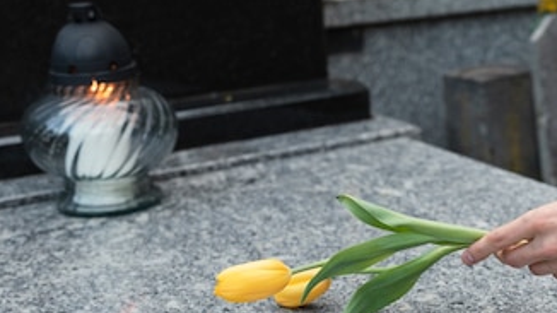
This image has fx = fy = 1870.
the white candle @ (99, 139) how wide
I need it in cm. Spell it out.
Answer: Seven centimetres.
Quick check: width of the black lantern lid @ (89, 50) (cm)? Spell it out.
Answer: Nine centimetres.
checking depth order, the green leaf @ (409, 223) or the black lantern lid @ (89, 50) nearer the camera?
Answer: The green leaf.
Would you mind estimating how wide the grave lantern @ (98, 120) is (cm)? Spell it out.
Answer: Sixteen centimetres.
